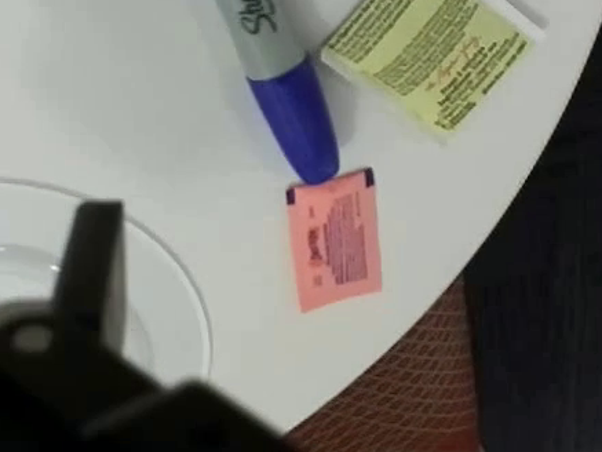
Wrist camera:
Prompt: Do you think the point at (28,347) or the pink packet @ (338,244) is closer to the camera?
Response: The closer one is the point at (28,347).

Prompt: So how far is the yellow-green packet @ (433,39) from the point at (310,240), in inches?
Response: They're about 3.7 in apart.

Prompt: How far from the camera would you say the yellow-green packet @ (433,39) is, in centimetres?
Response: 37.1 cm from the camera.

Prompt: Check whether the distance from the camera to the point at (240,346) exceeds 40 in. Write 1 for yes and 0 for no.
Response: 0

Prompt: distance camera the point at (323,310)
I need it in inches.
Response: 17.2 in or so.

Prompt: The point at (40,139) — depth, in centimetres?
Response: Roughly 34.5 cm.

